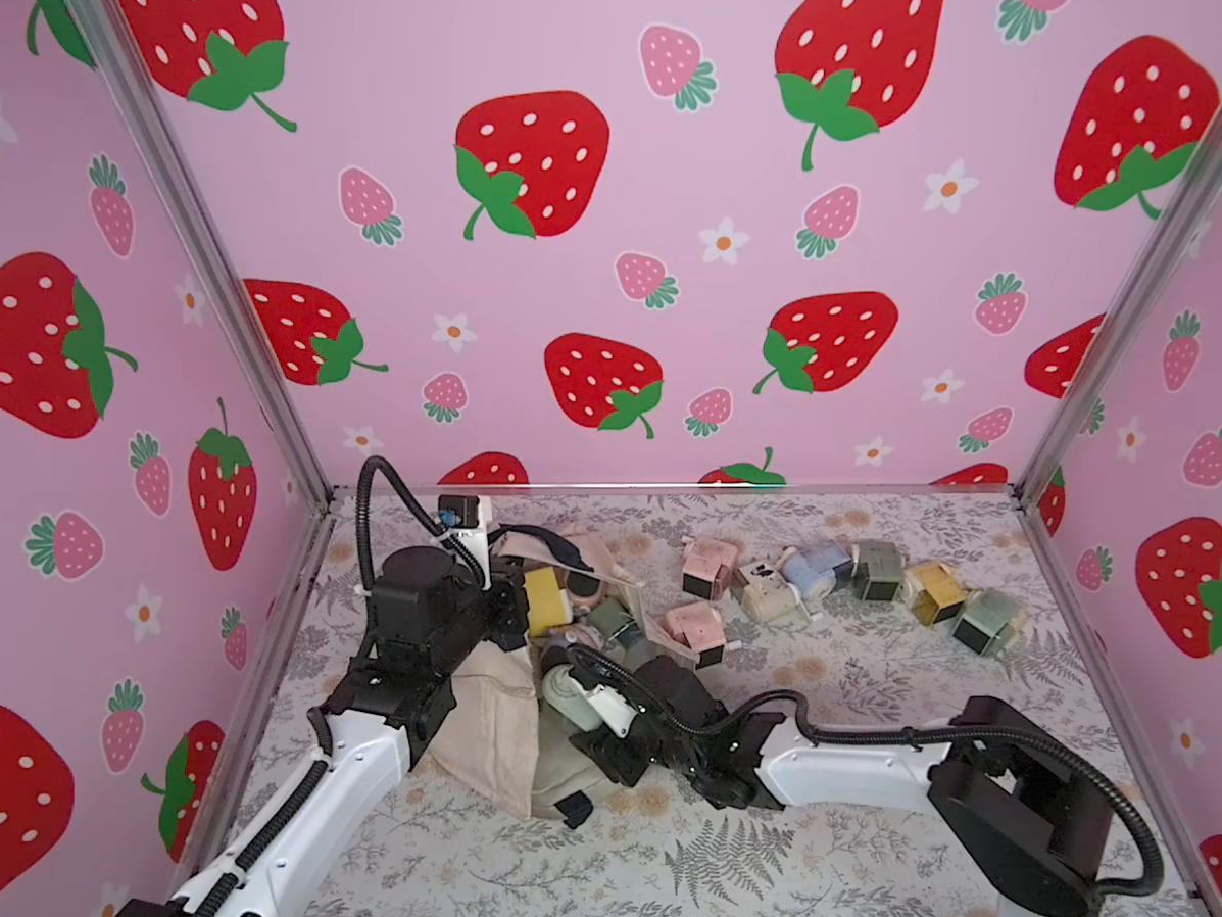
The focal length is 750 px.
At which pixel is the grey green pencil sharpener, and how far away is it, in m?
(879, 568), 1.062 m
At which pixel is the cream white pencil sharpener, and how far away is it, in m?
(768, 594), 1.054 m
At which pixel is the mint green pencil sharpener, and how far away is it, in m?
(991, 623), 1.006 m
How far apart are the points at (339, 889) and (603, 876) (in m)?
0.299
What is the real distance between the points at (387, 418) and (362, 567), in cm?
63.6
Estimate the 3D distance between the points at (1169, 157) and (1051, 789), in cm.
81.0
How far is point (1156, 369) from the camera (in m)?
0.976
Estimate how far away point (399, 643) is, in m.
0.618
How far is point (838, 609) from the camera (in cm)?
109.2
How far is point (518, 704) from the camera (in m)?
0.804
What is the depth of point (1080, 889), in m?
0.468
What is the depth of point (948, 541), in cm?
117.3
